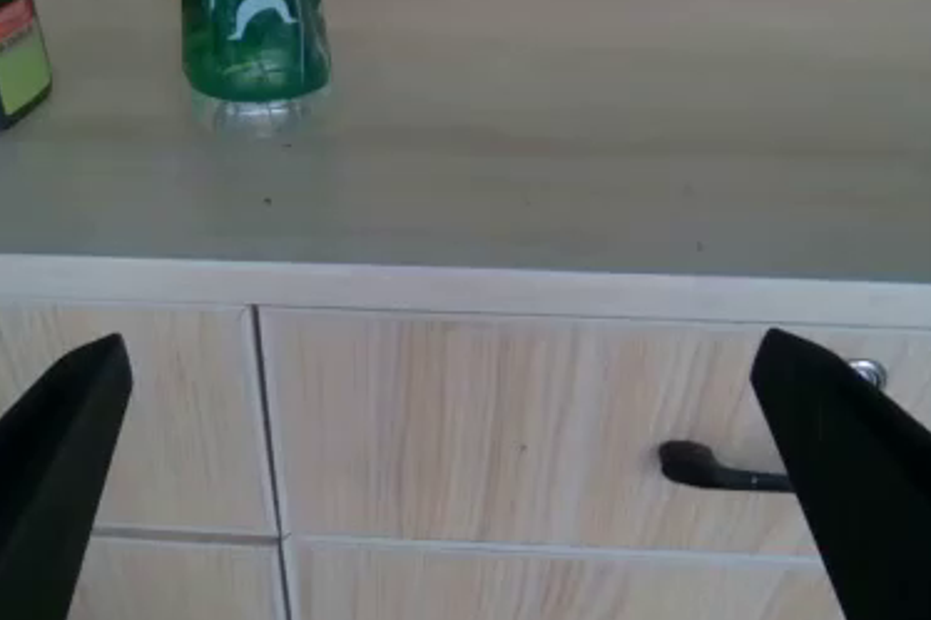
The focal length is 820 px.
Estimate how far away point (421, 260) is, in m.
0.280
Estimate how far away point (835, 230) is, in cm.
29.9
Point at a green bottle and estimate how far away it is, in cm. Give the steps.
Pixel: (255, 46)
Edge pixels: (182, 35), (323, 30)
Apparent size = √((323 − 182)² + (35 − 30)²) = 141 px
Actual size ≈ 5.8 cm
Depth = focal length × actual size / apparent size = 820 × 5.8 / 141 = 33.7 cm
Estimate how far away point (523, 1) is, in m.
0.538
